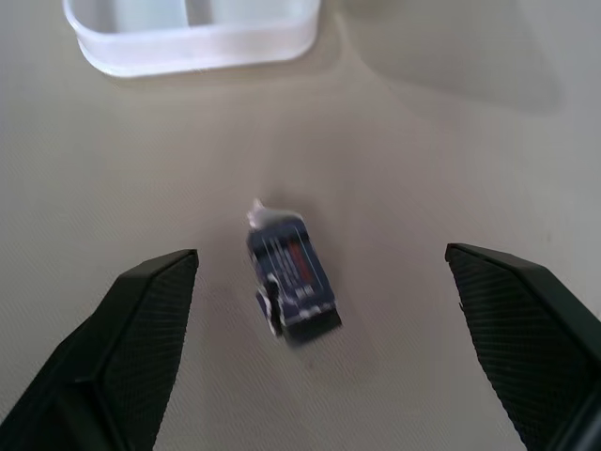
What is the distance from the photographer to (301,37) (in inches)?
6.36

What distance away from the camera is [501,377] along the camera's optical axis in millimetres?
76

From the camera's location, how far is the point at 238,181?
143 millimetres

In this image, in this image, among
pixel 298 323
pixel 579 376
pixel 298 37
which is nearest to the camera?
pixel 579 376

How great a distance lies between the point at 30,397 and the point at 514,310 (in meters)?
0.086

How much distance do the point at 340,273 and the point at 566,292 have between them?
0.072 meters

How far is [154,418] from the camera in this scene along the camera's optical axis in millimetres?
70

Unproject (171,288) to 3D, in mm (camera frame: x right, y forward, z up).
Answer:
(-28, 83, -14)

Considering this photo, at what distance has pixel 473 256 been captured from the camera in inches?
3.46

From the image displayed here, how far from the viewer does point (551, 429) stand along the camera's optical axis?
0.063 metres

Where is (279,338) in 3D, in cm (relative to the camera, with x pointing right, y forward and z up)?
(-0.5, 12.3, -3.8)

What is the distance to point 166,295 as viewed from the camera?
0.259 feet

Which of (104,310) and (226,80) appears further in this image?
(226,80)

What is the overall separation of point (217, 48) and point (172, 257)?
3.98 inches

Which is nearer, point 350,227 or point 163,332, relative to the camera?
point 163,332

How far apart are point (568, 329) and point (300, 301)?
0.073m

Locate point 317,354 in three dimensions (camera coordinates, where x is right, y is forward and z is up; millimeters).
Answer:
(7, 122, -43)

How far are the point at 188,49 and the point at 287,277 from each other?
103 millimetres

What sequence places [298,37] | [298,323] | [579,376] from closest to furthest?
[579,376], [298,323], [298,37]

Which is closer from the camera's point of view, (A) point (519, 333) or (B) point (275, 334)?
(A) point (519, 333)

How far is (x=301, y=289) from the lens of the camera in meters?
0.120

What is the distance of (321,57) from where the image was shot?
169 mm

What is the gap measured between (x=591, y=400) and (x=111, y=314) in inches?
3.16
